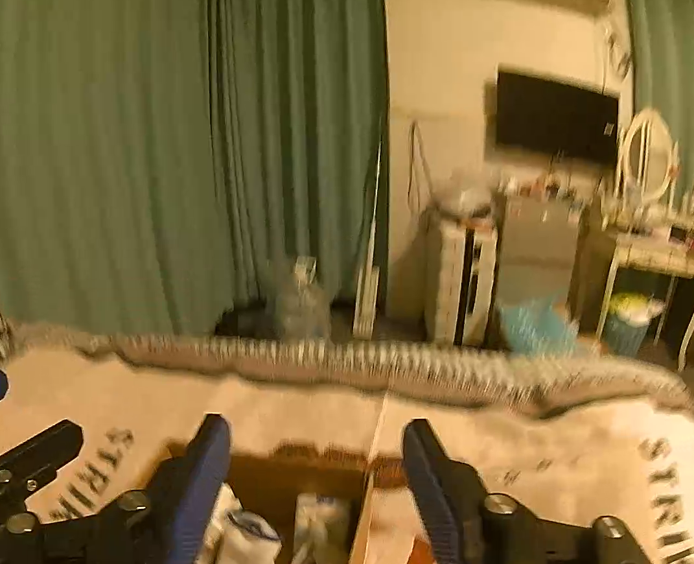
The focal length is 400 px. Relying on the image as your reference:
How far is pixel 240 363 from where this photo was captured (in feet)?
2.06

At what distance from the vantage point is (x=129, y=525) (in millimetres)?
62

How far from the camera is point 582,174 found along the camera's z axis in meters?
1.83

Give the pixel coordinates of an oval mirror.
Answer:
(645, 152)

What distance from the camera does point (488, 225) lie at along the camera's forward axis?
1.68 meters

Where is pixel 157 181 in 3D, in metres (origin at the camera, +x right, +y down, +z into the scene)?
(-0.777, -0.436, 1.494)

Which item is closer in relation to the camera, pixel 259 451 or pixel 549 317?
pixel 259 451

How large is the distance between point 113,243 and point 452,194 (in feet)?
4.87

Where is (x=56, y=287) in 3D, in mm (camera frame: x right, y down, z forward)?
(-881, -4, 987)

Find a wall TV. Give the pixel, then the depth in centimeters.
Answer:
[555, 113], 172.7 centimeters

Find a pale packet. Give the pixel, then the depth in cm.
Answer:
(321, 518), 32.4 cm

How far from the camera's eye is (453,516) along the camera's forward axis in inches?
2.97

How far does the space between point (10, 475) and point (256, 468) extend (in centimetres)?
28.6

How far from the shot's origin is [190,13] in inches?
60.51

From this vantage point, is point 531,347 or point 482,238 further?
point 482,238

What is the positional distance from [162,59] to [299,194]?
105.1cm

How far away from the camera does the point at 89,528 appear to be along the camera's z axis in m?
0.06

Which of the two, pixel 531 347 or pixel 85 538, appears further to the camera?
pixel 531 347

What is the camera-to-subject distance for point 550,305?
1.63m

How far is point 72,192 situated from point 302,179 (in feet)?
4.29
